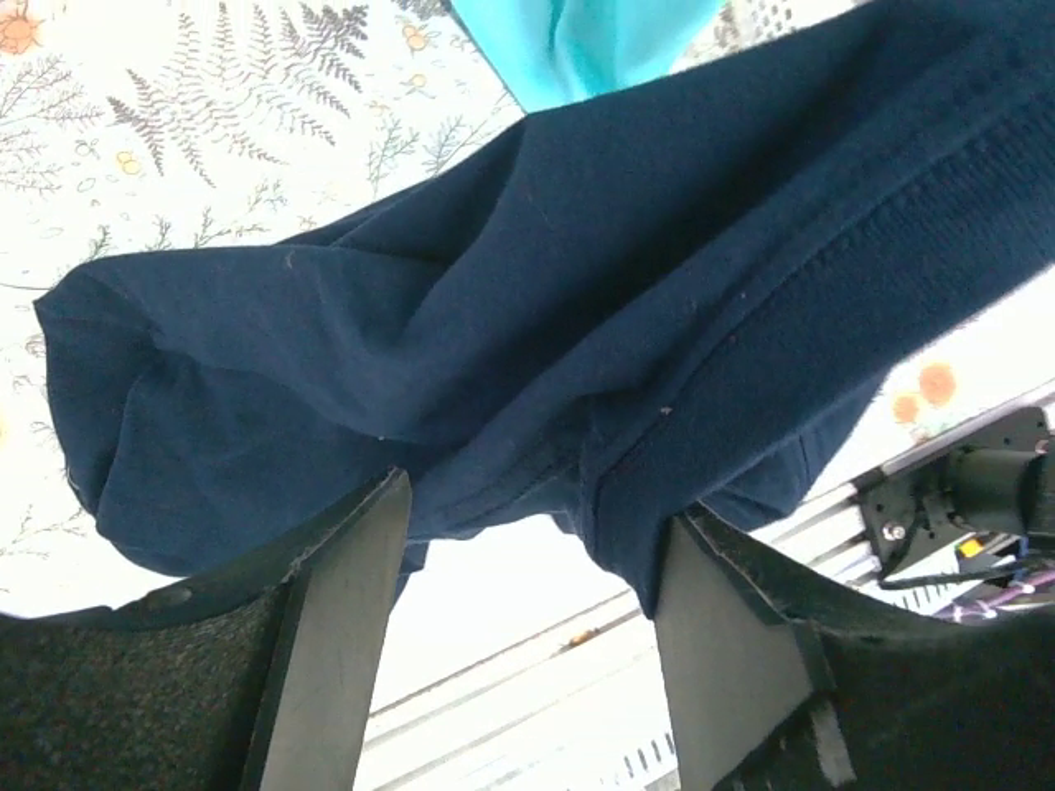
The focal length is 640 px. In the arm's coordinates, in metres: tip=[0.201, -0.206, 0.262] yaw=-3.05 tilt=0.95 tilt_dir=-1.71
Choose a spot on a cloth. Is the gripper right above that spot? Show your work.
Cloth: at (632, 317)
Spot straight below the gripper: (394, 448)
Error right in the image ≈ 0.016 m
Error up in the image ≈ 0.036 m
Image right, in the arm's axes = (cos(yaw), sin(yaw)) = (cos(-3.05), sin(-3.05)) = (-0.996, -0.091)
Image up, in the arm's axes = (-sin(yaw), cos(yaw)) = (0.091, -0.996)
Move = error right * image right + error up * image up = 0.016 * (-0.996, -0.091) + 0.036 * (0.091, -0.996) = (-0.013, -0.037) m
New position = tip + move = (0.201, -0.206) + (-0.013, -0.037) = (0.188, -0.243) m
Distance to move = sqrt((-0.013)^2 + (-0.037)^2) = 0.039 m
Lined up (within 0.02 m)? 0.039 >= 0.02, so no
